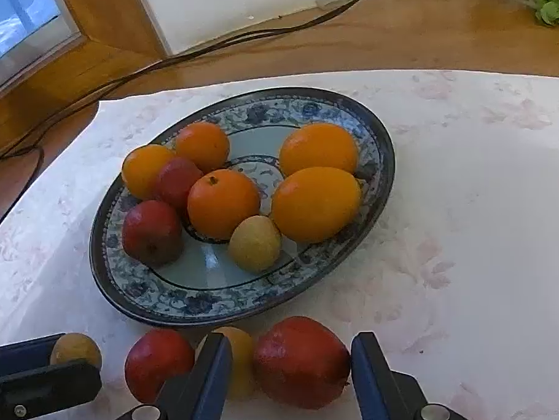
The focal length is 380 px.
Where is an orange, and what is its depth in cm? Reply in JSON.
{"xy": [222, 197], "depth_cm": 17.2}
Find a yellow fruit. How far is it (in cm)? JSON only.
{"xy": [314, 203], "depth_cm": 15.3}
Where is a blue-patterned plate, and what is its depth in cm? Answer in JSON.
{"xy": [201, 289], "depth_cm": 17.4}
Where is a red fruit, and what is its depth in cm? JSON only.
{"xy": [300, 361], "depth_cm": 11.6}
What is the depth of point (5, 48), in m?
0.581
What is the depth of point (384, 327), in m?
0.144
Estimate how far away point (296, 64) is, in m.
0.336
